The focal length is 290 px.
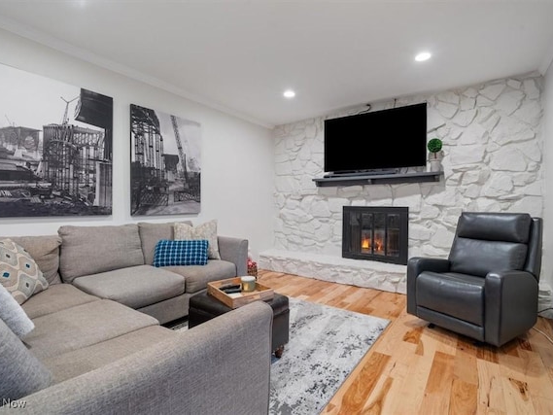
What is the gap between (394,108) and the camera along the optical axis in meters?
3.67

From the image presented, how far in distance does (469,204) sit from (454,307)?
5.27 ft

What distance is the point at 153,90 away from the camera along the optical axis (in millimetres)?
3196

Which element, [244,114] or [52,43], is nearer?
[52,43]

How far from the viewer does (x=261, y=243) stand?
186 inches

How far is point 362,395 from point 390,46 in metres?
2.63

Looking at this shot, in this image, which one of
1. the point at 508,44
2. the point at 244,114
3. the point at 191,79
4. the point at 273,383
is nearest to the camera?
the point at 273,383

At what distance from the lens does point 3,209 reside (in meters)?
2.21

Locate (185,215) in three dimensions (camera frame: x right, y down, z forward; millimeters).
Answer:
(-1112, 95, 3510)

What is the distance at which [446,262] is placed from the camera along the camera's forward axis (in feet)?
8.69

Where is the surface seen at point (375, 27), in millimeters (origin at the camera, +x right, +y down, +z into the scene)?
(764, -1385, 2185)

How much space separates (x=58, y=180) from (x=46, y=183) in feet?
0.30

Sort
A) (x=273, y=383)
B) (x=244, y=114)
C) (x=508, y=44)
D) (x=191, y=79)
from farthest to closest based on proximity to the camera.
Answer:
(x=244, y=114), (x=191, y=79), (x=508, y=44), (x=273, y=383)

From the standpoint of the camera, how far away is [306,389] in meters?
1.65

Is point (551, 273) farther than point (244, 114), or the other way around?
point (244, 114)

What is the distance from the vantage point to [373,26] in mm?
2171

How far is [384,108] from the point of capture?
379 centimetres

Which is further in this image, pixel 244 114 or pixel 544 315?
pixel 244 114

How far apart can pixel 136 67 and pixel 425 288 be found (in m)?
3.39

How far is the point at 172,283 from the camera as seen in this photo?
2365 millimetres

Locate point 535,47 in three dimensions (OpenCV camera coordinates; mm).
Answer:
(2231, -1383, 2415)

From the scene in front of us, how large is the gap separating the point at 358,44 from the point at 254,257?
323cm

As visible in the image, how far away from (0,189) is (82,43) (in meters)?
1.35
